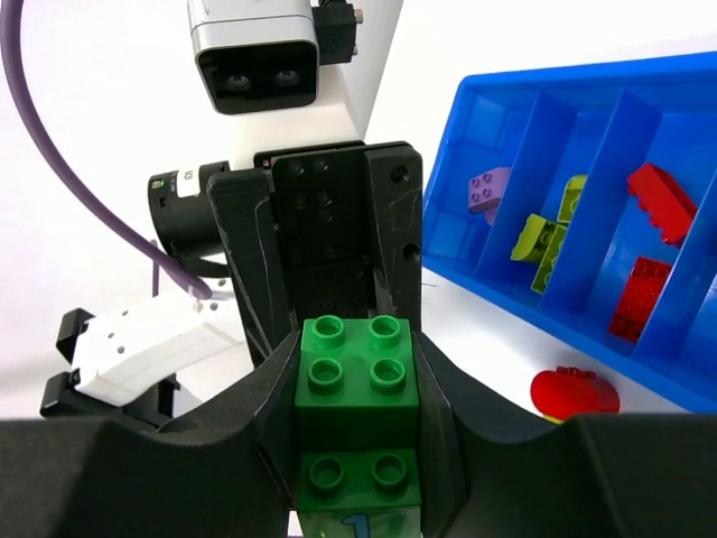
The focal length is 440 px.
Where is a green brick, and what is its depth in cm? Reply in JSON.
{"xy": [356, 391], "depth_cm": 11.0}
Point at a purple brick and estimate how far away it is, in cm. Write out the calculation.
Position in the image: (486, 187)
Edges: (489, 170), (489, 209)
Apparent size = 209 - 170 = 39 px
True size: about 3.8 cm
Distance from the camera = focal length * true size / apparent size = 440 * 3.8 / 39 = 42.9 cm
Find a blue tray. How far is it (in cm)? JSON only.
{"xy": [551, 120], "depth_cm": 40.5}
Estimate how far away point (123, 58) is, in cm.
68.8
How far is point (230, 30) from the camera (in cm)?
14.1
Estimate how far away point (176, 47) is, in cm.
71.1
